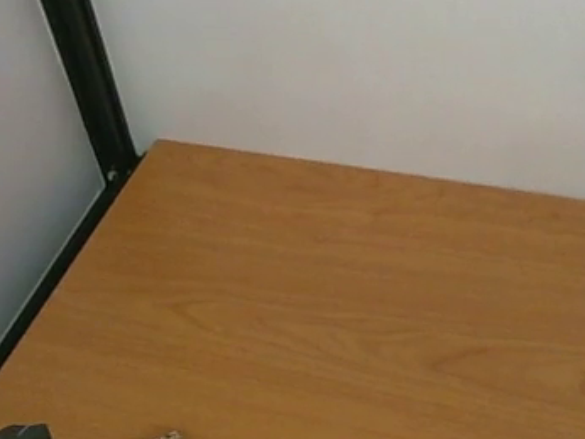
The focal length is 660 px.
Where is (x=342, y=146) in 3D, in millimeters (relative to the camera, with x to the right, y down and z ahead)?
(48, -69, 624)

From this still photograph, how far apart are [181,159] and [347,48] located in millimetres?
208

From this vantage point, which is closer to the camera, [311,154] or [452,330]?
[452,330]

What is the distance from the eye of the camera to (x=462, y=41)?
1.691 feet

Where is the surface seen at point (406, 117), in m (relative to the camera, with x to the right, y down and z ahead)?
(0.101, -0.090, 0.582)

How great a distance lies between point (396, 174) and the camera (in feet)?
2.052

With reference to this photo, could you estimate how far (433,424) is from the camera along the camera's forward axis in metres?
0.442

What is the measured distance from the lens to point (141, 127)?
67.8cm

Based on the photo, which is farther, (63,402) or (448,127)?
(448,127)

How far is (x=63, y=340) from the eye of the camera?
0.511 m

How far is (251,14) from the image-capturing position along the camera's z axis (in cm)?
54.9

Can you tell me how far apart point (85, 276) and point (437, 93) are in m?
0.331

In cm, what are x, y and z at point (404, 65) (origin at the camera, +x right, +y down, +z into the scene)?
(9.3, -12.8, 54.4)

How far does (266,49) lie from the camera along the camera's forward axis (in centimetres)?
57.0

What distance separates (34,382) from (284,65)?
32.2cm

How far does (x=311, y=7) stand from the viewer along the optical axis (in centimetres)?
53.0

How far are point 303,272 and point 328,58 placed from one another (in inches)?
7.16

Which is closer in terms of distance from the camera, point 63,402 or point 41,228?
point 63,402

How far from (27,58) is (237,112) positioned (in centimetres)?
18.4

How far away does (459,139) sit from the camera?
0.583m

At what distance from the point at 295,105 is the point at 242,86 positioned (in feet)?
0.165
